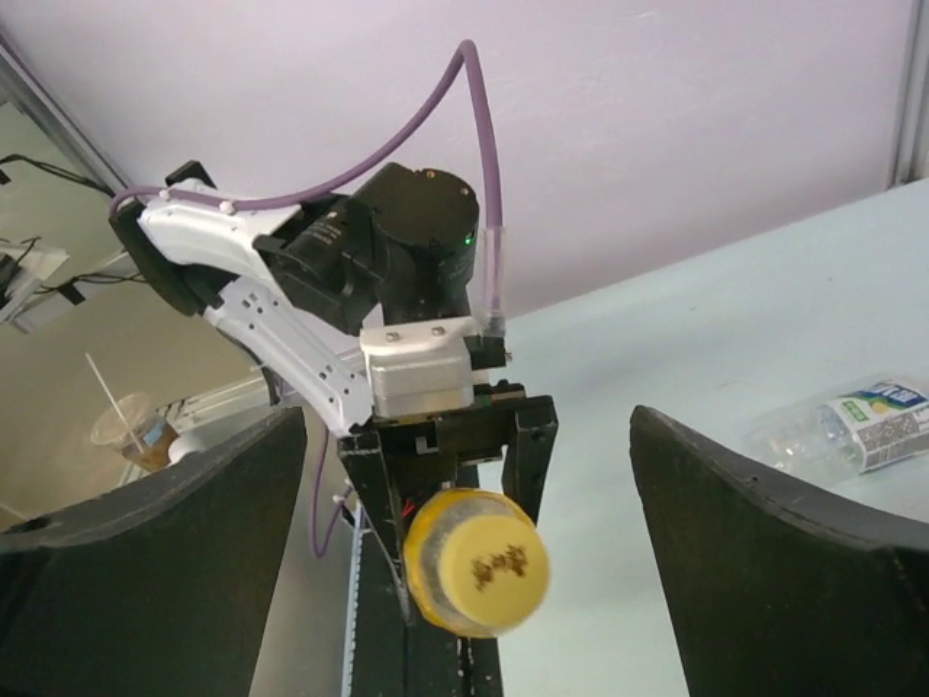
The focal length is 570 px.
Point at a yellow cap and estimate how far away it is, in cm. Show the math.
Location: (495, 558)
Endpoints: (493, 516), (493, 628)
Apparent span = 628 - 516 = 112 px
Actual span ≈ 3.0 cm
Depth = focal length · actual span / apparent span = 570 · 3.0 / 112 = 15.3 cm
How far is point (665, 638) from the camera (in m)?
0.501
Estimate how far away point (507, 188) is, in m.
0.796
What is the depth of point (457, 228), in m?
0.292
